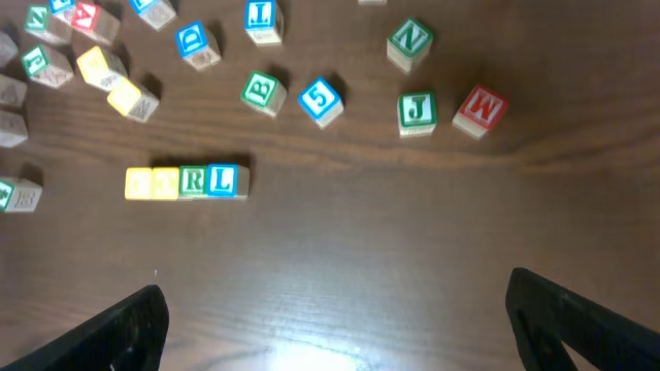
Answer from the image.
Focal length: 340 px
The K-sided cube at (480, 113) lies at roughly 28.0 centimeters from the camera.
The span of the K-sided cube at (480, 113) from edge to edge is 3.1 centimeters.
